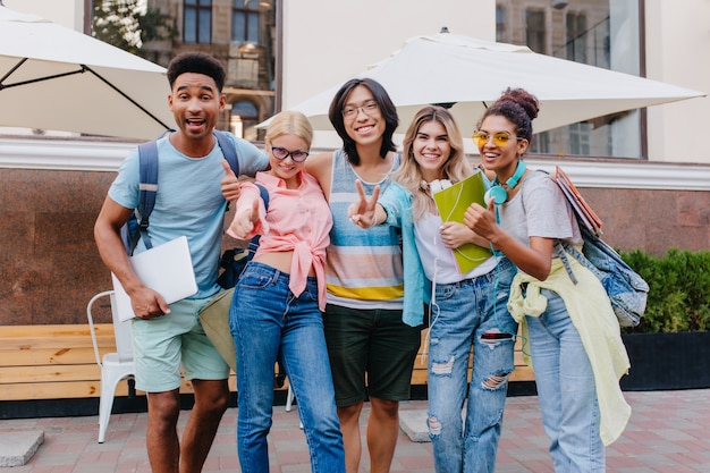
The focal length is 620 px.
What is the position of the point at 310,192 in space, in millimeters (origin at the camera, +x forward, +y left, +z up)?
(2748, 198, 195)

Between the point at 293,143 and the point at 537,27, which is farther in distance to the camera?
the point at 537,27

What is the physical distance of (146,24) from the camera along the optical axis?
21.2ft

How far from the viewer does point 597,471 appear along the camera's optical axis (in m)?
2.40

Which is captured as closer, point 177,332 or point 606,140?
point 177,332

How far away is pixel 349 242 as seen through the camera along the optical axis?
2.75 metres

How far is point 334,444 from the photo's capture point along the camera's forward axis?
2471 mm

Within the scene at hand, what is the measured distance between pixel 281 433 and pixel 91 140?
313 cm

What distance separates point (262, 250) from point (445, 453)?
3.83 ft

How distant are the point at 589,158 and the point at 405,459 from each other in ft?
14.4

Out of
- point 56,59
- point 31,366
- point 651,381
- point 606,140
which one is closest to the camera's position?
point 56,59

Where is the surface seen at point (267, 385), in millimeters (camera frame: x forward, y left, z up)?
(2535, 358, -604)

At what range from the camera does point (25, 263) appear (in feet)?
17.7

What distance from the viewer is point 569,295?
2.45 m

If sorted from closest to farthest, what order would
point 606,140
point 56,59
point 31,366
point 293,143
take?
point 293,143 < point 56,59 < point 31,366 < point 606,140

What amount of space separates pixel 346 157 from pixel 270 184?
1.38 feet

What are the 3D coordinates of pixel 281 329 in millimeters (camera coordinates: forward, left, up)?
(2564, 301, -383)

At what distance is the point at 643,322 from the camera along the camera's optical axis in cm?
586

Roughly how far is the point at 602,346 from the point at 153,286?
1838 millimetres

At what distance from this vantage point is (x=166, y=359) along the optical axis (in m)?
2.67

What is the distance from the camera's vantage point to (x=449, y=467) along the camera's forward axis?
8.80 feet

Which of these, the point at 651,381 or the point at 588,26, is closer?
the point at 651,381

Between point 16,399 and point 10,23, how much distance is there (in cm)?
270
